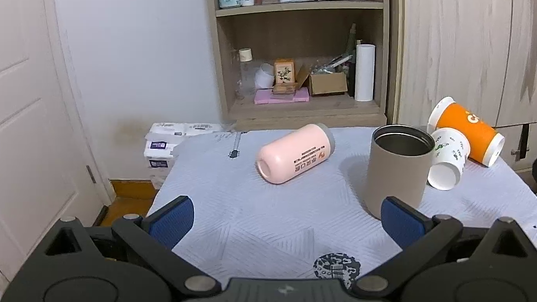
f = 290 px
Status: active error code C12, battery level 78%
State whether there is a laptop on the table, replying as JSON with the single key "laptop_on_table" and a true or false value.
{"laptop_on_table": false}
Pick the nearer of the cloth-covered table @ <264, 225> and the taupe metal cup @ <397, 174>.
The taupe metal cup
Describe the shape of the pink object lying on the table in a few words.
Cylindrical, like a bottle
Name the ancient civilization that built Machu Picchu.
The Inca
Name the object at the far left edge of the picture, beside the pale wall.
A white door
gripper aperture needed for the pink cup @ <295, 153>?
~6.1 cm
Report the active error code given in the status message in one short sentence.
The active error code is C12.
